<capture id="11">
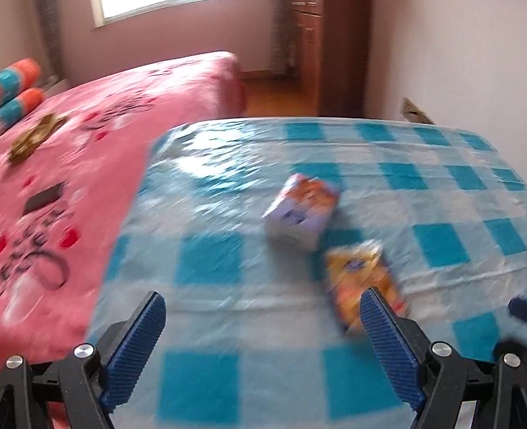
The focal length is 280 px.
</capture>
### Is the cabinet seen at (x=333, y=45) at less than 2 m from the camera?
Yes

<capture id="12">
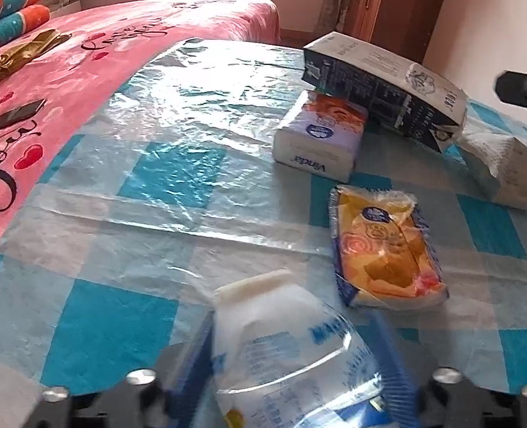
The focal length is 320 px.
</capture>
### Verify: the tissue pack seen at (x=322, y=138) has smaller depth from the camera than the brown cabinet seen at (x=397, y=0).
Yes

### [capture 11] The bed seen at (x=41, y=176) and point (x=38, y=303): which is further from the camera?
bed seen at (x=41, y=176)

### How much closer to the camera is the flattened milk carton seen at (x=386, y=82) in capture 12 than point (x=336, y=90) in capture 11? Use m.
1.323

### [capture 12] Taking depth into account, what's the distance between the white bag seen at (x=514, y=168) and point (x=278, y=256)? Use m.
0.217

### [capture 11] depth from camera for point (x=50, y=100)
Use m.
1.431

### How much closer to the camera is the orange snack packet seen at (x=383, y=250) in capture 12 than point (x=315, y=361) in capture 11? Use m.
0.024

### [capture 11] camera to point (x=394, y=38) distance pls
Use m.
1.039

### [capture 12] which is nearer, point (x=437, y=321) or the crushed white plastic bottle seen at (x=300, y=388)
crushed white plastic bottle seen at (x=300, y=388)

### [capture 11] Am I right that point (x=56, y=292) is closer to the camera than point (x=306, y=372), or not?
No

